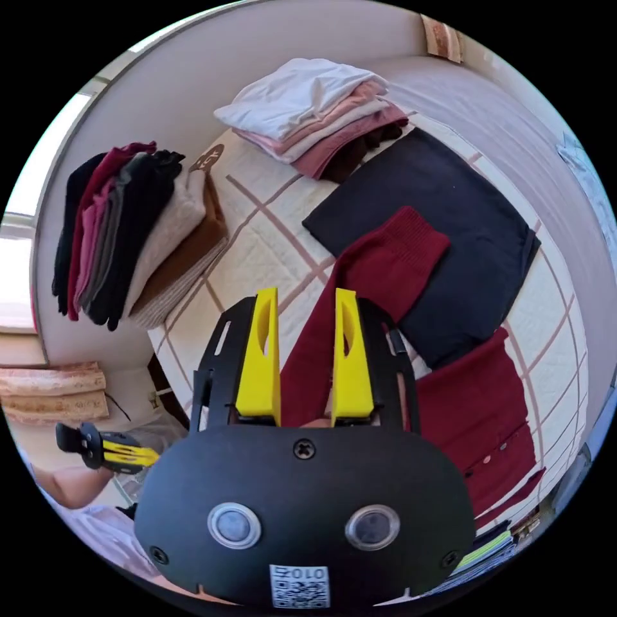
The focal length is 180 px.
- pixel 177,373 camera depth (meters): 0.37
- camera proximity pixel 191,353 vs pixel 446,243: pixel 446,243
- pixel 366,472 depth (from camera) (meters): 0.04
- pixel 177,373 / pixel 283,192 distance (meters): 0.47
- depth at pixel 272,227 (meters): 0.29
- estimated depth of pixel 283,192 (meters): 0.28
